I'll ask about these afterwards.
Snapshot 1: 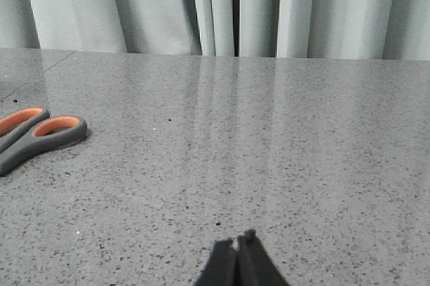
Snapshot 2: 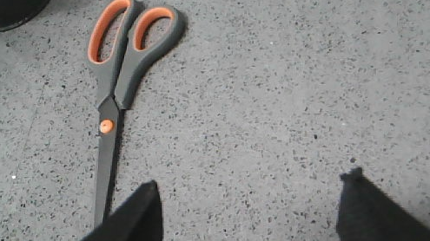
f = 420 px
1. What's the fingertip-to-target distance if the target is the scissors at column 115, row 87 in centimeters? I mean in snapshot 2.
23.4 cm away.
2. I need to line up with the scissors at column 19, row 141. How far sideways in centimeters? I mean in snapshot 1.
17.1 cm left, approximately.
